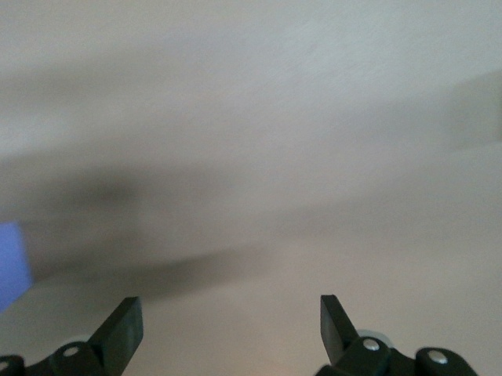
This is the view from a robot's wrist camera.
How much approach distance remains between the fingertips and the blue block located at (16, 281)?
Approx. 0.088 m.
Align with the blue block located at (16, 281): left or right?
It's left for the blue block located at (16, 281).
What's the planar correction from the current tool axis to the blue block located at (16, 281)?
It's 0.187 m to the left and 0.028 m down.
